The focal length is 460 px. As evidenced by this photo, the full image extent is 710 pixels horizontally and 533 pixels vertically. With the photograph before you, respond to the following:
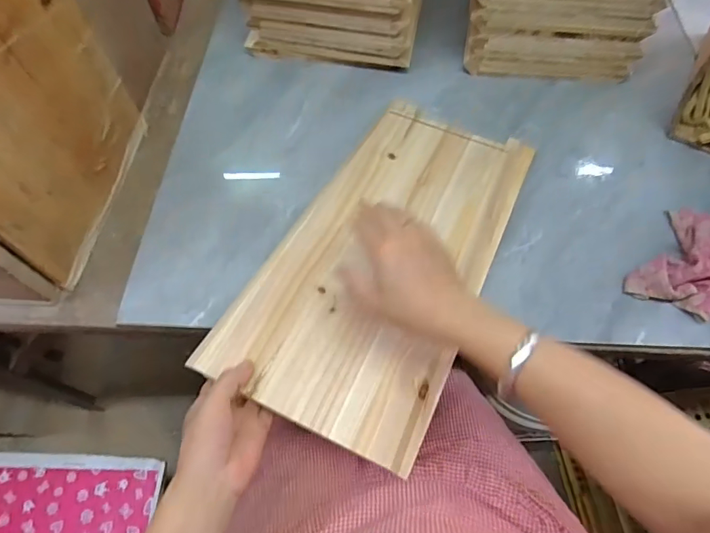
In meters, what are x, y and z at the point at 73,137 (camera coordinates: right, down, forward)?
(-0.329, -0.150, 0.557)

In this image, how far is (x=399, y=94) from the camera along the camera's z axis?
2.285 feet

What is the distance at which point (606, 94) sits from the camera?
0.70 m

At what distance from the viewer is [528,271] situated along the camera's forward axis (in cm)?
54.6

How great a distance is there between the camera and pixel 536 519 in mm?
447

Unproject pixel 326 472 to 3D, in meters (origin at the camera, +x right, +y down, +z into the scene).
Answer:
(-0.032, 0.237, 0.519)

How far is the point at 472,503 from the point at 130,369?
1060 mm

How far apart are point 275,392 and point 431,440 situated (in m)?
0.21

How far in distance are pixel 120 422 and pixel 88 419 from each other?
0.248ft

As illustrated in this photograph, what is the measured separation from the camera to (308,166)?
641 millimetres

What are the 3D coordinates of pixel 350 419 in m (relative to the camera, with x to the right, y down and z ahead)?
(-0.003, 0.149, 0.437)

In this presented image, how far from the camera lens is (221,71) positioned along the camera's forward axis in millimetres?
734

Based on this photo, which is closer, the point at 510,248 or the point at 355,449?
the point at 355,449

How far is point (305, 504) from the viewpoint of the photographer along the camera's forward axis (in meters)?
0.49

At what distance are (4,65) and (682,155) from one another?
2.642 feet

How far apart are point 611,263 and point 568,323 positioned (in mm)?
107

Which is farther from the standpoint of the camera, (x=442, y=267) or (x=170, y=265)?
(x=170, y=265)

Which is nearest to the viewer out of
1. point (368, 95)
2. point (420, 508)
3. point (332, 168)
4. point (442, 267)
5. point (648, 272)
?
point (442, 267)

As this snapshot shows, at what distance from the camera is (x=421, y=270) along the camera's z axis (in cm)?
38.2

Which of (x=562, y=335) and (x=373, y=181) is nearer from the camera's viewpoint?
(x=562, y=335)

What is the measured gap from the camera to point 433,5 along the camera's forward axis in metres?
0.81

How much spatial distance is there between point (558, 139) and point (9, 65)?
0.66m

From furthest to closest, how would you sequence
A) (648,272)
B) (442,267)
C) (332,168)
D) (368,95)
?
(368,95) > (332,168) > (648,272) > (442,267)
